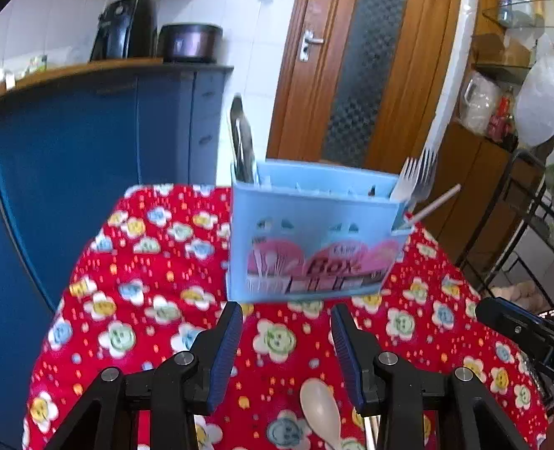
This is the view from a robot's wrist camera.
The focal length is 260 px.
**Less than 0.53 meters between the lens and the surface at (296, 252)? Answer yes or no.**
yes

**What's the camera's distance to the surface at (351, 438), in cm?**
Roughly 15.0 centimeters.

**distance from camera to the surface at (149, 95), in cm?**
The camera is 65.3 centimeters from the surface at (149, 95).

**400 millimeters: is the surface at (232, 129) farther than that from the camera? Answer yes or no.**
no

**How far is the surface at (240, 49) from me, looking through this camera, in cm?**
115.5 centimeters.

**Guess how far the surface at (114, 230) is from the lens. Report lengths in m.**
0.330 meters, roughly.

